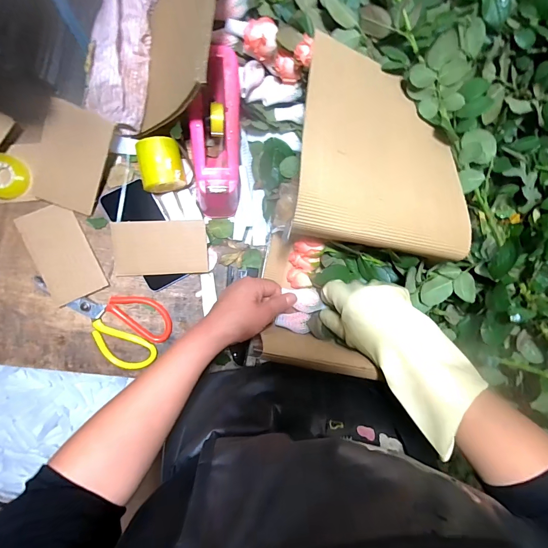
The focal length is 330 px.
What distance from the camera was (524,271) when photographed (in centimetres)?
46.5

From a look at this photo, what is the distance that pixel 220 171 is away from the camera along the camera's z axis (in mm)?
452

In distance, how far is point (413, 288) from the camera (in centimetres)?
45.0

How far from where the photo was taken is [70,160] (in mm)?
456

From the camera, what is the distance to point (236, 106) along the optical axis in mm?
439

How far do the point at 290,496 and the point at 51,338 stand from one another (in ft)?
1.529

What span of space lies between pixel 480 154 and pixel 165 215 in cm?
44.6

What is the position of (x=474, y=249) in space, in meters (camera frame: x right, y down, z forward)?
(0.286, -0.034, 0.477)

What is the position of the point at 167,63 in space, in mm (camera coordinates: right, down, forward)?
(-150, -296, 469)

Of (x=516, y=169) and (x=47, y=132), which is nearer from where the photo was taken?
(x=47, y=132)

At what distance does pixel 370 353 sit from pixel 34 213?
1.616 ft

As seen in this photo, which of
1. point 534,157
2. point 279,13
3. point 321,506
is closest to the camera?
point 321,506

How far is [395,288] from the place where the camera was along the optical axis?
1.315ft

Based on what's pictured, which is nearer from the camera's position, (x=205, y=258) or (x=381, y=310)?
(x=381, y=310)

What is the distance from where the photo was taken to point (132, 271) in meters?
0.513

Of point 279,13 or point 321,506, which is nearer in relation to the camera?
point 321,506

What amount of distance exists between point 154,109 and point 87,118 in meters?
0.088

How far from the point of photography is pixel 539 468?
301 mm

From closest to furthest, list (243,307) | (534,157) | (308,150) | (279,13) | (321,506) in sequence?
(321,506), (308,150), (243,307), (279,13), (534,157)

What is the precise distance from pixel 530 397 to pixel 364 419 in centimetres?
36.4

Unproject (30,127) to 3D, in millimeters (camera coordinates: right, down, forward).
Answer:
(-351, -211, 482)

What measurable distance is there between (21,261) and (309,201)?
1.395 ft

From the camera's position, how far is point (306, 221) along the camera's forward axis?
14.17 inches
